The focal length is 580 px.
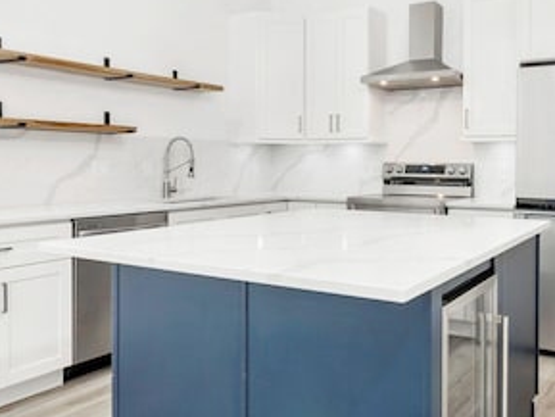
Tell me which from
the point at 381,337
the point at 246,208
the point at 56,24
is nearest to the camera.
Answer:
the point at 381,337

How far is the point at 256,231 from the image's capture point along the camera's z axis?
2.31m

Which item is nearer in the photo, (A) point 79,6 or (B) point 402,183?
(A) point 79,6

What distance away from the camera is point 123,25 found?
4.31m

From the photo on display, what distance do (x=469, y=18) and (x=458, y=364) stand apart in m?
3.05

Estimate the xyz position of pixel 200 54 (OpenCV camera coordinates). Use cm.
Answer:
(-61, -128, 490)

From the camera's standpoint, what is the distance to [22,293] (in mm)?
3150

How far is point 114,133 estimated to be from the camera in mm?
4227

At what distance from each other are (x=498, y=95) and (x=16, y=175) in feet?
10.4

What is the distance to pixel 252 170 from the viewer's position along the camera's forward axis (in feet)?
18.0

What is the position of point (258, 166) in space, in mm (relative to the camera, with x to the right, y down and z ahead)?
(-153, -407, 5547)

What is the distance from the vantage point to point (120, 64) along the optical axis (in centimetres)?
430

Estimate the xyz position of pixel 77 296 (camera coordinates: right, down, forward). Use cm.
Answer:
(-106, 48, 340)

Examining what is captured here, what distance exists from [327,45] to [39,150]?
7.69 feet

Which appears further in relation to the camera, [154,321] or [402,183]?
[402,183]

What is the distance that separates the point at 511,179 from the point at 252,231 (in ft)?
8.93

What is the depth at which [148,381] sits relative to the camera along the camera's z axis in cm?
212

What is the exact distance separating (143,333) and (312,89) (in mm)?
3247

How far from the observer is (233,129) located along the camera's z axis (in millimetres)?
5225

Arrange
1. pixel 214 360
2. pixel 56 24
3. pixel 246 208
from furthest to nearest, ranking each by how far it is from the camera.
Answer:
pixel 246 208 > pixel 56 24 > pixel 214 360

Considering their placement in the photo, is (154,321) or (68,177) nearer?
(154,321)

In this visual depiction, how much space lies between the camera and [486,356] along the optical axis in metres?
1.93

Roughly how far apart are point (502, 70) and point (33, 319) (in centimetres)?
327
